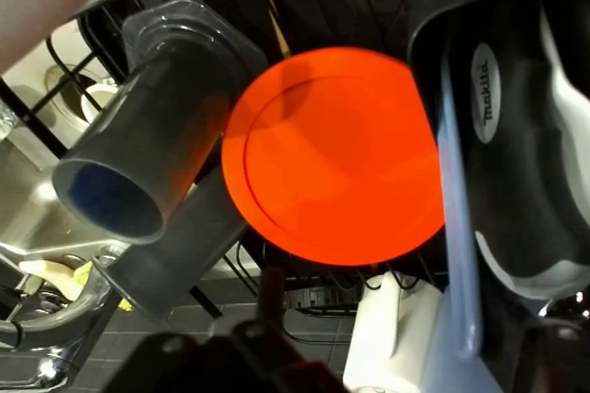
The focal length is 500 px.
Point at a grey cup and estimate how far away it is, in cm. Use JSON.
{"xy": [150, 137], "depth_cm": 26.7}
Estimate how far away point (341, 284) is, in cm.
43.6
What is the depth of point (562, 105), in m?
0.177
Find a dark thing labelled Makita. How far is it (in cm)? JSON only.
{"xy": [505, 177], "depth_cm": 18.1}
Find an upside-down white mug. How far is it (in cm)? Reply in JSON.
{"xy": [375, 347], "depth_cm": 42.5}
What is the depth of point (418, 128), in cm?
30.8
